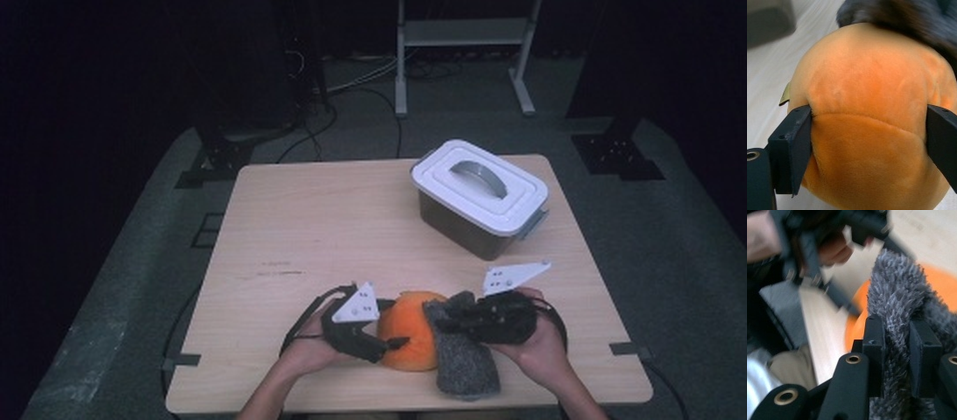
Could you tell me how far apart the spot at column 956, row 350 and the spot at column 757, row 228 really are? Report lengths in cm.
25.9
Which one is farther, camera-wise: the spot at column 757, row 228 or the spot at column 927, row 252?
spot at column 927, row 252
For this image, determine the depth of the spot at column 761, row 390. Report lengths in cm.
31.0
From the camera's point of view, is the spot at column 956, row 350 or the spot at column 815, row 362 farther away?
spot at column 815, row 362
